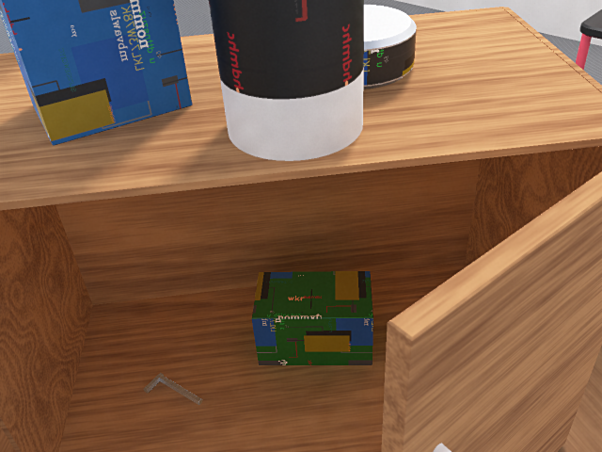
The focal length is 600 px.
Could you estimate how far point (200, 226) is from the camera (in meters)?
0.658

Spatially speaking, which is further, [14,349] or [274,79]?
[14,349]

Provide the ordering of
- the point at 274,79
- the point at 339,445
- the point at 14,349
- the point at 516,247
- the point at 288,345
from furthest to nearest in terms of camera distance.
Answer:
the point at 288,345 > the point at 339,445 > the point at 14,349 > the point at 274,79 > the point at 516,247

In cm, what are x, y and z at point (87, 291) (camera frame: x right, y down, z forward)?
(-24.6, 7.5, 69.7)

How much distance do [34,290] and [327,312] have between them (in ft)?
0.885

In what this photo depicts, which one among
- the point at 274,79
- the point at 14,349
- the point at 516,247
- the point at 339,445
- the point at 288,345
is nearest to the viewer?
the point at 516,247

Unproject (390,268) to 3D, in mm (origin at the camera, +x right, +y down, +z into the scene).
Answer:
(108, 52, 727)

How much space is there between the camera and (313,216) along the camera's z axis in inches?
26.23

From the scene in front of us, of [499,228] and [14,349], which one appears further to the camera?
[499,228]

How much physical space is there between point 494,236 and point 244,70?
389mm

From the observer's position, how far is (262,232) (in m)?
0.672

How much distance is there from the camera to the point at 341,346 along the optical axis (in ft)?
1.969

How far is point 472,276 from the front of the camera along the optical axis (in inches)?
10.73

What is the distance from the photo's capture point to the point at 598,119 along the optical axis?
37.8cm

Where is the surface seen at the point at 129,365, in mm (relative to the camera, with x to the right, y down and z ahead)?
(-180, 147, 635)

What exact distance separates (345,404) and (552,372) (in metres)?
0.229

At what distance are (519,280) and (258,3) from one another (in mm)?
188

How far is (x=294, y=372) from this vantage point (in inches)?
24.24

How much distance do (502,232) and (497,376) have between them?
29.6 centimetres

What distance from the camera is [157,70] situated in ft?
1.307

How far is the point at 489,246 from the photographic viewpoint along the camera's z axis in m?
0.646

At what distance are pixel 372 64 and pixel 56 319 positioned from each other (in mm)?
393
